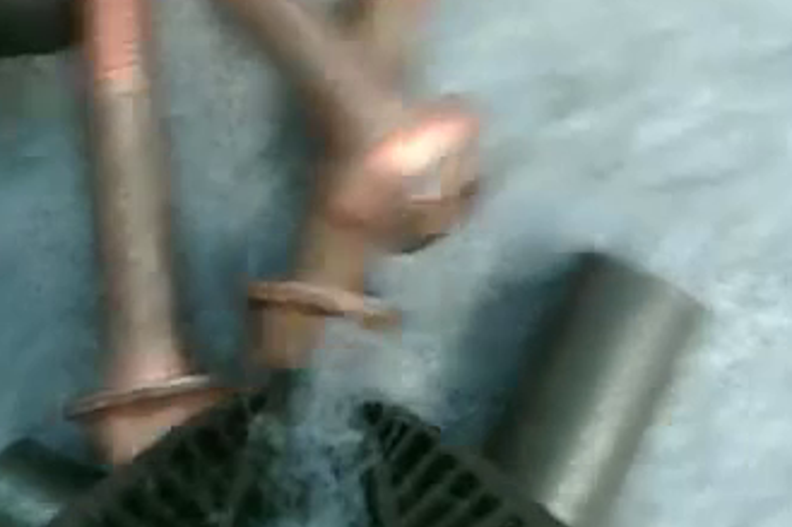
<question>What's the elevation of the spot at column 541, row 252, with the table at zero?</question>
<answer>Its height is 0.000 metres.</answer>
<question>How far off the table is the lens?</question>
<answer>It's 0.139 metres up.</answer>
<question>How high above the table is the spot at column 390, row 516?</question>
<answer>It's 0.032 metres up.</answer>
